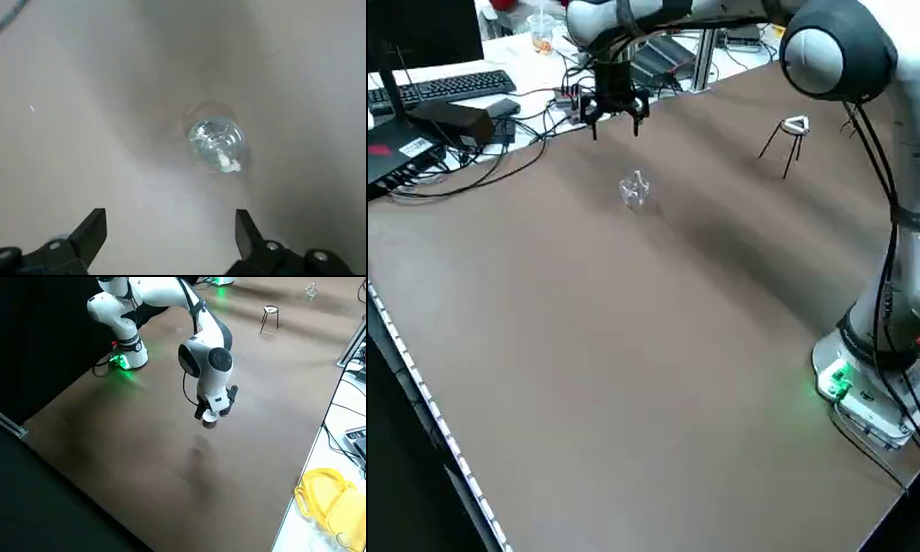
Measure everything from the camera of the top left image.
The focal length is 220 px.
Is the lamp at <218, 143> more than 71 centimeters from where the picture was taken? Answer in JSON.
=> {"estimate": false}
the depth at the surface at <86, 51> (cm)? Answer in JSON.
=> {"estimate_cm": 30.4}
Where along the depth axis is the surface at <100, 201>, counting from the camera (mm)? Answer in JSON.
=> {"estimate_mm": 354}
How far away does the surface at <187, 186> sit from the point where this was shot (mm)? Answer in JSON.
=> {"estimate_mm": 354}
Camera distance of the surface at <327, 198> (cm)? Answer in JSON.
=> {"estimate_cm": 36.8}
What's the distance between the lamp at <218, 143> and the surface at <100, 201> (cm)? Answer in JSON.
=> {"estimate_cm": 20.9}
